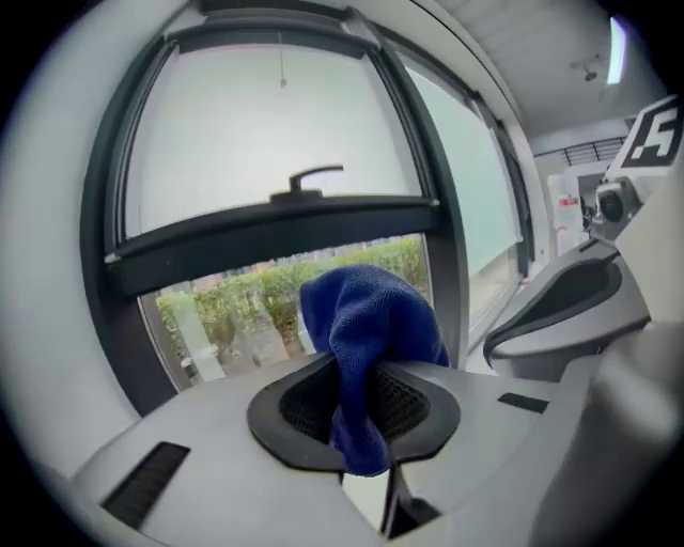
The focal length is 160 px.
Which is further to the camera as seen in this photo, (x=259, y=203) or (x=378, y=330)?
(x=259, y=203)

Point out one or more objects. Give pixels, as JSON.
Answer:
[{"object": "black handle", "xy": [298, 184]}]

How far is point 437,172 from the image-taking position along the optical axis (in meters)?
0.411

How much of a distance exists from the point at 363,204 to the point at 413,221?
173mm

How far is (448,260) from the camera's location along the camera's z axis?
0.475 m

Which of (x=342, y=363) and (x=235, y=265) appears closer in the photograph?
(x=342, y=363)

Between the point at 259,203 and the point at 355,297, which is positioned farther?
the point at 259,203

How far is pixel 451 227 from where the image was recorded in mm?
434

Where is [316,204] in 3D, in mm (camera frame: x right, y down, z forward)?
(-57, -130, 293)

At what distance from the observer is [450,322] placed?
51.5 centimetres

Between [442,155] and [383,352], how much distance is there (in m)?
0.606

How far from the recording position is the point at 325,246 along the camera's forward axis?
326mm

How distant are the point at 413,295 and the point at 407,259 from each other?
495 millimetres

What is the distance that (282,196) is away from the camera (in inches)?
10.93

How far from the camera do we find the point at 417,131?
0.398 metres

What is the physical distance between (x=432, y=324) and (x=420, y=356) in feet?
0.070

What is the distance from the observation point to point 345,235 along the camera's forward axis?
0.343 m

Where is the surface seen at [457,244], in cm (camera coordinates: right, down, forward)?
(34.6, -8.8, 44.3)
